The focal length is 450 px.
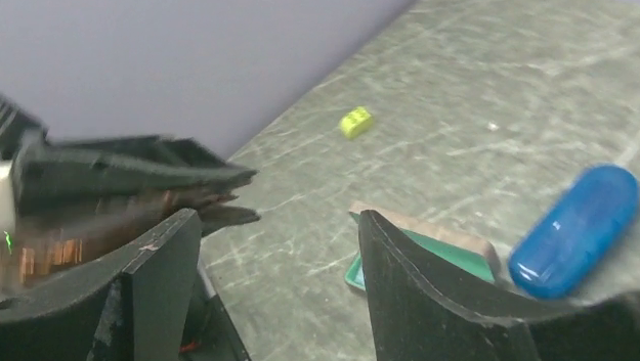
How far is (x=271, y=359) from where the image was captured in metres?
0.538

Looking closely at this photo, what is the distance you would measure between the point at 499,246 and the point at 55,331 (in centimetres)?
50.6

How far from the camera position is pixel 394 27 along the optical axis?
82.7 cm

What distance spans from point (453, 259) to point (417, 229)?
47mm

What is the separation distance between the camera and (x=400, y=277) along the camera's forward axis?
0.301 feet

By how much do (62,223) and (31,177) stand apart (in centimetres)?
3.0

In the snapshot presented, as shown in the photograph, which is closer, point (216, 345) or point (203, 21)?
point (216, 345)

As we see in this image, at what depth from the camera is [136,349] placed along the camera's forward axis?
0.090 m

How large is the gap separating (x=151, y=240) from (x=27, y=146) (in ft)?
0.560

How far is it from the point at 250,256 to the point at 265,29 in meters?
0.390

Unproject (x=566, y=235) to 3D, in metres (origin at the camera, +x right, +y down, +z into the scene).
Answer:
(0.240, 0.053, 0.449)

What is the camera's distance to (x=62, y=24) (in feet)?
1.939

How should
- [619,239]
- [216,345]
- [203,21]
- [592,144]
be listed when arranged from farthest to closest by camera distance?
[203,21], [216,345], [592,144], [619,239]

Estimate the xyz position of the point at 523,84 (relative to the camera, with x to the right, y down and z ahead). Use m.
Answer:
(0.281, -0.134, 0.626)

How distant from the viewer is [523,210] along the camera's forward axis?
1.705 ft

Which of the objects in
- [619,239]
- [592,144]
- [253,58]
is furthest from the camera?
[253,58]

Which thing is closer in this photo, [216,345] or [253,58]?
[216,345]

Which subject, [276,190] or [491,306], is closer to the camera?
[491,306]

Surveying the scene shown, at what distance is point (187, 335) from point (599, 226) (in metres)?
0.486

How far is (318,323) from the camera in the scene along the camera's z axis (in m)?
0.541

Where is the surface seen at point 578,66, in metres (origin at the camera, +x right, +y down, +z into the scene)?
(0.343, -0.152, 0.605)

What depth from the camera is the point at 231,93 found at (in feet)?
2.575

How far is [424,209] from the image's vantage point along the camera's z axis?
1.883 feet
